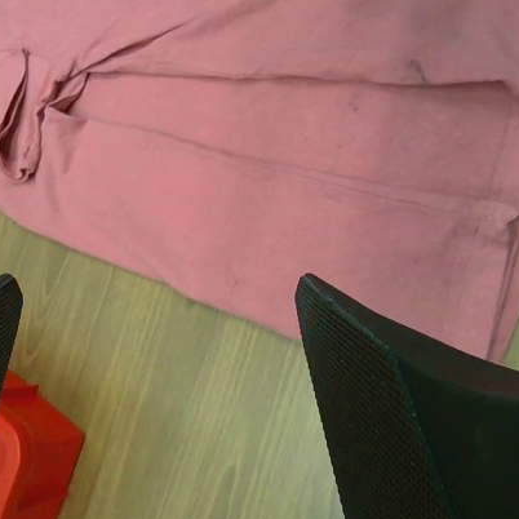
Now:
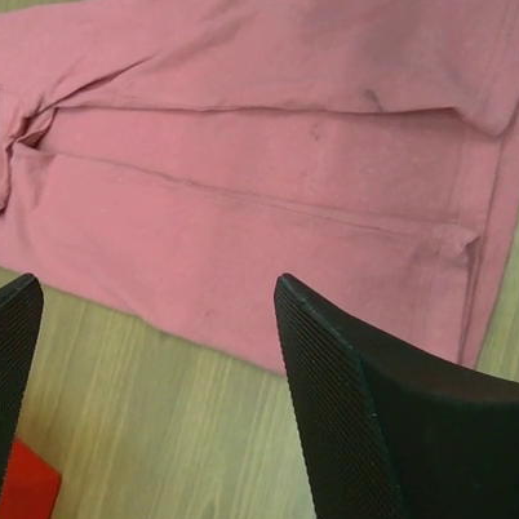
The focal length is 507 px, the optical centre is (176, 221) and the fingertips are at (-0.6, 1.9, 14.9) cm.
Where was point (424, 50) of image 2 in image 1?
[475, 20]
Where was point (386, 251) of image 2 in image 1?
[423, 226]
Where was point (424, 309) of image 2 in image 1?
[459, 286]
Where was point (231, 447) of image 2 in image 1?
[254, 414]
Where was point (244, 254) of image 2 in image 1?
[276, 226]
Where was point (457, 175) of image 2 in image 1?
[502, 151]
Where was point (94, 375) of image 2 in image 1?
[120, 339]
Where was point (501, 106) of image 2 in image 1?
out of view
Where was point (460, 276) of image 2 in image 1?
[499, 254]
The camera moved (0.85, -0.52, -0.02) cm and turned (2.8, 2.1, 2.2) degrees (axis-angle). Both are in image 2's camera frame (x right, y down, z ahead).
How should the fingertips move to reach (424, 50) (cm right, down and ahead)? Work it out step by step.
Same point in image 1: (475, 20)
Lens distortion: small, but the parallax is too slight for a reliable depth
Depth by eye: about 29.0 cm
Right of the camera: about 14.3 cm
Down from the camera: about -9.9 cm
From the fingertips = (right, down, depth) - fingertips = (14.3, -9.9, 29.0) - (-0.6, 1.9, 14.9) = (14.9, -11.8, 14.1) cm
Is that point where the fingertips would close? no
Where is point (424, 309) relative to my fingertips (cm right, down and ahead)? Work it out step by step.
Same point in image 1: (459, 286)
Lens distortion: small
Corrected for the turn = (459, 286) rotated by (-2.8, -2.1, -2.2) degrees = (440, 299)
Disparity in x = 440 - 424 = 16 px
Pixels from centre = 440 - 176 = 264 px
Depth = (focal length * move right - pixels from centre * move ahead) / disparity = (507 * 0.85 - 264 * (-0.02)) / 16 = (430.95 - (-5.28)) / 16 = 436.23 / 16 = 27.3 cm
Right of the camera = (x - centre x) * depth / focal length = (424 - 176) * 27.3 / 507 = 13.4 cm
Down from the camera = (y - centre y) * depth / focal length = (309 - 221) * 27.3 / 507 = 4.7 cm
From the fingertips = (right, down, depth) - fingertips = (13.4, 4.7, 27.3) - (-0.6, 1.9, 14.9) = (14.0, 2.8, 12.4) cm
Is that point where the fingertips would close? no
